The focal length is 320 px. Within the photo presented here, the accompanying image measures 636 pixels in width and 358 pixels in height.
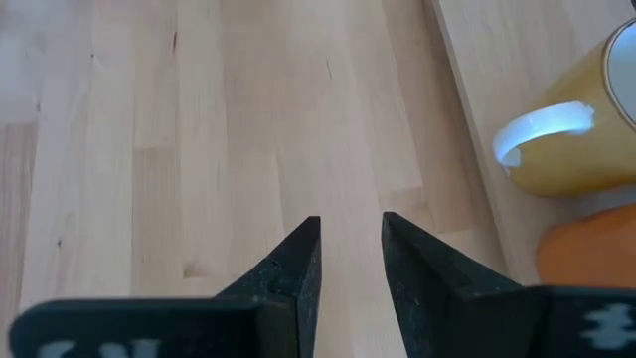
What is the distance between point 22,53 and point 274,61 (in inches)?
10.76

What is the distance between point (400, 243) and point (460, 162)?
271mm

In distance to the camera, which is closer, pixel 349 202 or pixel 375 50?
pixel 349 202

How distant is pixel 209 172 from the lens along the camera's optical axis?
0.314 metres

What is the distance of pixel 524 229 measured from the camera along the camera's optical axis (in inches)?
10.34

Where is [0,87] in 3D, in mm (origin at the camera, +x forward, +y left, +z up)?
(333, 332, 97)

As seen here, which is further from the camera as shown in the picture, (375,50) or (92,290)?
(375,50)

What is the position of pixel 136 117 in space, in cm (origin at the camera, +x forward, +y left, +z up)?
(32.7, 18.6, 6.4)

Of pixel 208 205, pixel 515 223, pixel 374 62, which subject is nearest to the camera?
pixel 515 223

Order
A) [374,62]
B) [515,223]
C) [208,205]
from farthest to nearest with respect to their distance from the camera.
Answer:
[374,62] → [208,205] → [515,223]

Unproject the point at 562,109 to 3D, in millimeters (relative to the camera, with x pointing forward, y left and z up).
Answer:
(179, -138, 40)

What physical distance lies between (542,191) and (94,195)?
39.6 centimetres

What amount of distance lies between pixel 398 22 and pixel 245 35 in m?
0.176

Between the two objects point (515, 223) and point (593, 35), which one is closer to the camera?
point (515, 223)

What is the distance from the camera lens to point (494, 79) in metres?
0.303

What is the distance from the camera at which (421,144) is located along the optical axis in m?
0.328

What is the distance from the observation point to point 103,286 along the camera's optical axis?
0.282 meters

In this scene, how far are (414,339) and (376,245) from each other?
0.224 metres

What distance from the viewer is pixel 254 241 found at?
0.974ft

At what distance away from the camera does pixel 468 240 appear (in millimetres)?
303

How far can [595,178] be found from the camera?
0.686ft

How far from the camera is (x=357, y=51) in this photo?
357 millimetres

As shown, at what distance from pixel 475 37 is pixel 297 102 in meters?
0.189
